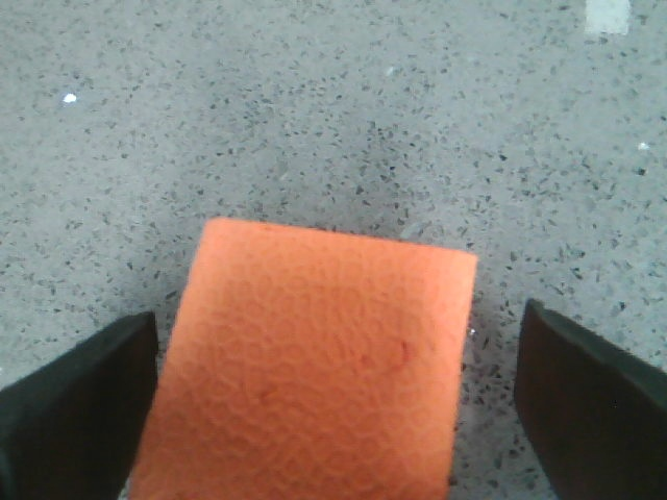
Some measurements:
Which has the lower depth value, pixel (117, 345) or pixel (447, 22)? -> Pixel (117, 345).
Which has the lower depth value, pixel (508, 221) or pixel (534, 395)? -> Pixel (534, 395).
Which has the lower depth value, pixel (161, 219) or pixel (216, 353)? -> Pixel (216, 353).
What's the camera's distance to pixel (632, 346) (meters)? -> ~0.144 meters.
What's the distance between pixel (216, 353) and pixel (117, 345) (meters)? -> ~0.018 meters.
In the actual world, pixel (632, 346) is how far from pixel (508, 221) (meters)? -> ~0.048 meters.
